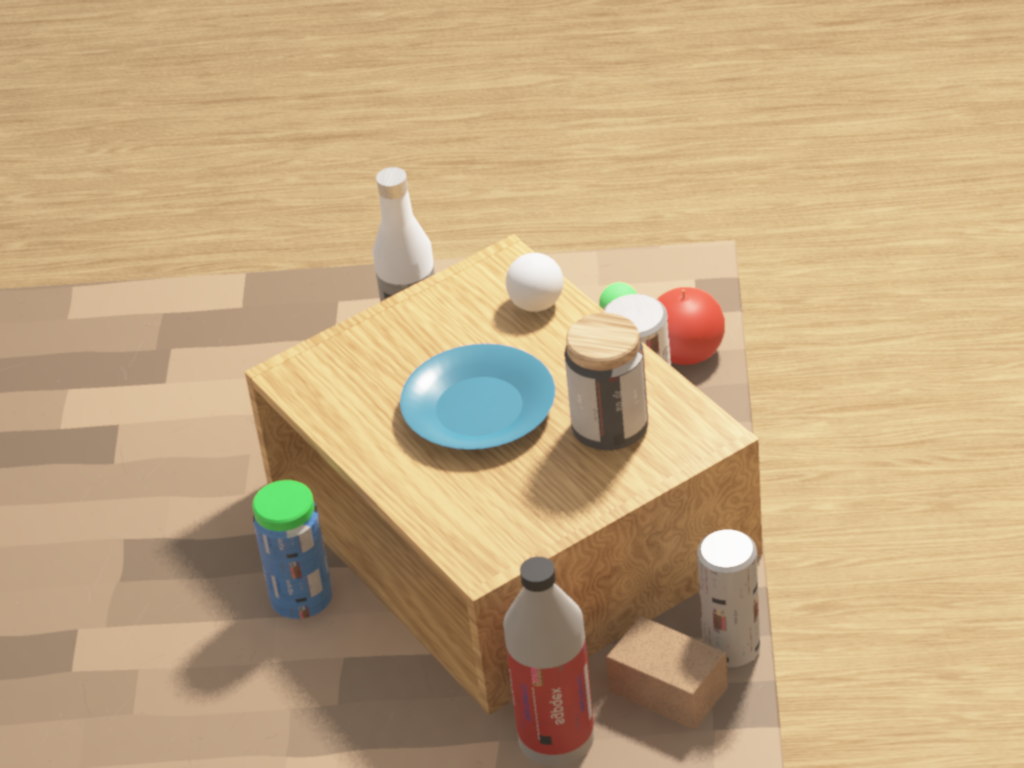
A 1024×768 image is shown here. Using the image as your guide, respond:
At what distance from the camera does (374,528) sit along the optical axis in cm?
268.3

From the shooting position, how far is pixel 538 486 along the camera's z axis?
250.7cm

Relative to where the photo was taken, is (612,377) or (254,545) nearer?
(612,377)

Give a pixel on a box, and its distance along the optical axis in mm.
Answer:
[667,672], 2462 mm

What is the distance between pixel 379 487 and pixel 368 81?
2.03 meters

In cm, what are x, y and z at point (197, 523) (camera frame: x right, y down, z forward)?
(-31.3, 13.9, 272.8)

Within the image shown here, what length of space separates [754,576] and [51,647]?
2.235 ft

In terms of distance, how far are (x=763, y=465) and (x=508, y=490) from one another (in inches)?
49.86

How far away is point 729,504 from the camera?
2.56 metres

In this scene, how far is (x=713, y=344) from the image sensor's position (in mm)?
2804

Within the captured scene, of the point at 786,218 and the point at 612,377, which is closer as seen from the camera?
the point at 612,377

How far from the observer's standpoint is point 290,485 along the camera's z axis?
2560 mm

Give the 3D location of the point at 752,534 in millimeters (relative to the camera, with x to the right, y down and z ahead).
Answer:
(228, 143, 2602)

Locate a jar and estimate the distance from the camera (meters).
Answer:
[606, 381], 2.468 meters

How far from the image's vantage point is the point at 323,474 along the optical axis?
9.009 feet

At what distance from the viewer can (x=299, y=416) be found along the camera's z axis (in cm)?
260.6

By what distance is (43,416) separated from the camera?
286.7 centimetres

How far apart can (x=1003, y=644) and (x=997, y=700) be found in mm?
94
